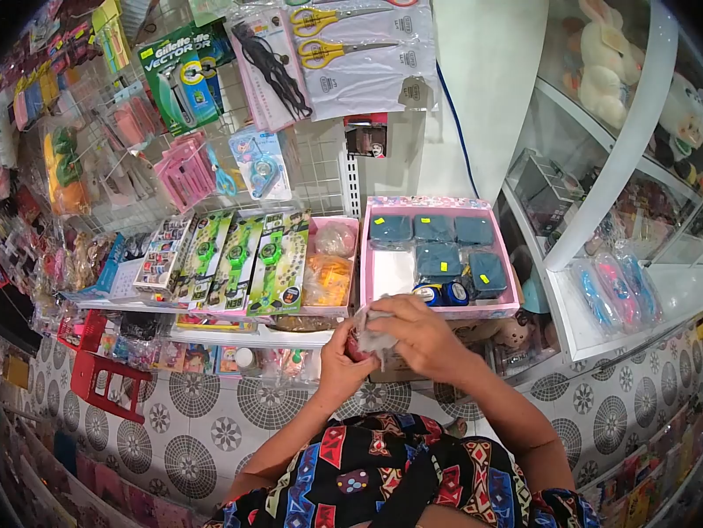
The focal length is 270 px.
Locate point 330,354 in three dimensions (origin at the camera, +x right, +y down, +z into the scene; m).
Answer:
(-0.028, 0.122, 0.349)

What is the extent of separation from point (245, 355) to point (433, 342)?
0.993 meters

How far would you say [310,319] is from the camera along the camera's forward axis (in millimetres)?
873

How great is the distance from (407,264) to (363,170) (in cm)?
30.7

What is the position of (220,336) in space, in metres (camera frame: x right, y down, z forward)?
(-0.478, 0.257, 0.871)

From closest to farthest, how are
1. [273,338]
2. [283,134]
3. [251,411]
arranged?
[283,134] → [273,338] → [251,411]

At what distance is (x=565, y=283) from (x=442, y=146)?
0.395 metres

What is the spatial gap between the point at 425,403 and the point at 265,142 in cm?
126.0

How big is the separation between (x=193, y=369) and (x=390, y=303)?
1259 mm

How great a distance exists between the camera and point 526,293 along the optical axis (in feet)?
1.810

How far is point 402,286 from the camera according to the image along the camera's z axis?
1.889 ft

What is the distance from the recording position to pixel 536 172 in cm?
51.5

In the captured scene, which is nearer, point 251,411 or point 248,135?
point 248,135

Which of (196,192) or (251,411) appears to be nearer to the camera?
(196,192)

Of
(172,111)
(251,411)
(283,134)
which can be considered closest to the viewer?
(172,111)

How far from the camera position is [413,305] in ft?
1.041

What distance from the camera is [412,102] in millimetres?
533

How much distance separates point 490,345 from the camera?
751 mm

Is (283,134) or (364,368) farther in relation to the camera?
(283,134)

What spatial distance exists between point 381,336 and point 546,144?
2.191ft

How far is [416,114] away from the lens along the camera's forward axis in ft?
1.864

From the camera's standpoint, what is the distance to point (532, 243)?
0.501 metres

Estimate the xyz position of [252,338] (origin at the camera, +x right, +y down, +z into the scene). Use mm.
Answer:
(-354, 261, 891)
